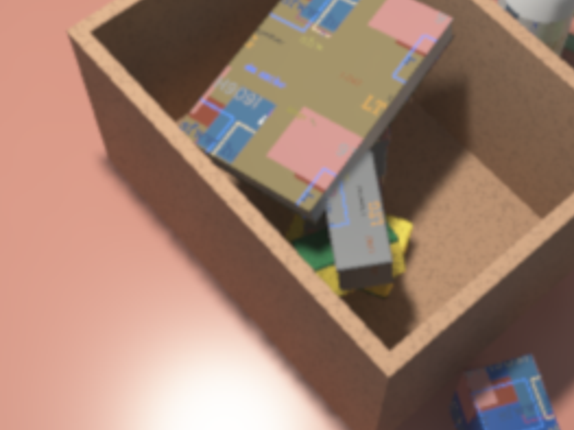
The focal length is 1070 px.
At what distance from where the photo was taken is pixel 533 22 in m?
0.995

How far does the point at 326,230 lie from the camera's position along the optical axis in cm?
96.0

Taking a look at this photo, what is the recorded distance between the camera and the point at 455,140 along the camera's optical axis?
1.105m

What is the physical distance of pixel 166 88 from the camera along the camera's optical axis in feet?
3.466

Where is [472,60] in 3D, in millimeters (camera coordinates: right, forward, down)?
(173, 980, -144)

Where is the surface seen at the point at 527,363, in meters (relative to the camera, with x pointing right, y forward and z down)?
(0.202, 0.890, 0.125)

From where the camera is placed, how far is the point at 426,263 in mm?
1044

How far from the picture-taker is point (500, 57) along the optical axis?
36.95 inches

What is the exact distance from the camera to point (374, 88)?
90.8 cm

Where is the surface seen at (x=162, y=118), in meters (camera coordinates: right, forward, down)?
(-0.100, 0.867, -0.078)

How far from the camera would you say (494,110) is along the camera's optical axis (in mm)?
1005

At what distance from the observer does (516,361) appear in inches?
35.07
